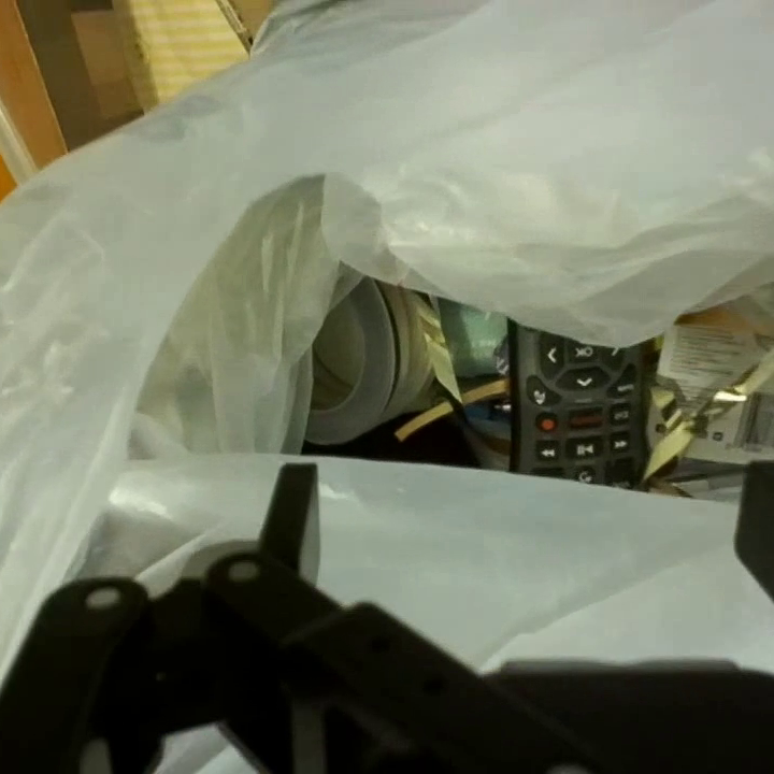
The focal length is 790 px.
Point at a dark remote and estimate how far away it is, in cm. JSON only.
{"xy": [578, 383], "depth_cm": 26.6}
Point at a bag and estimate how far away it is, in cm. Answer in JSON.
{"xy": [569, 165], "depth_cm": 13.2}
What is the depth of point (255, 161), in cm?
13.5
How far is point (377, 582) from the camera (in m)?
0.214
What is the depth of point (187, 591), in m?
0.118
